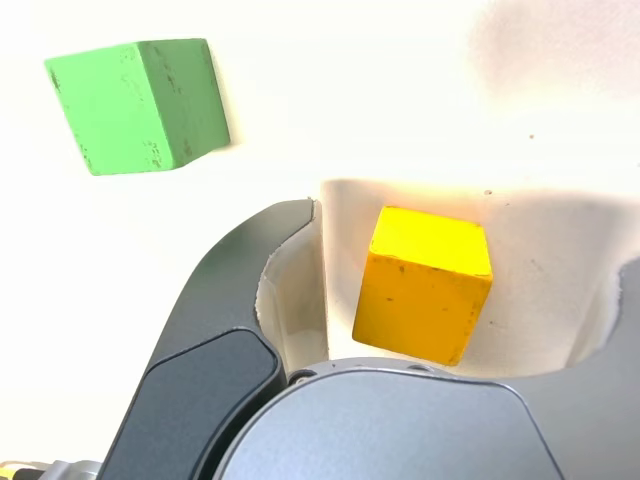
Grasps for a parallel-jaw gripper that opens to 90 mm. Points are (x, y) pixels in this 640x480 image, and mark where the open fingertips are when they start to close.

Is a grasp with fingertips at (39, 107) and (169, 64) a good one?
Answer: No

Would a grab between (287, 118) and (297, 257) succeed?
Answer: No

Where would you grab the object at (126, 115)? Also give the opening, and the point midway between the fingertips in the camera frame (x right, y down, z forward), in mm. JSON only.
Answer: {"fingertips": [[148, 7], [186, 177]], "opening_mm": 64, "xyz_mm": [-59, -56, 154]}

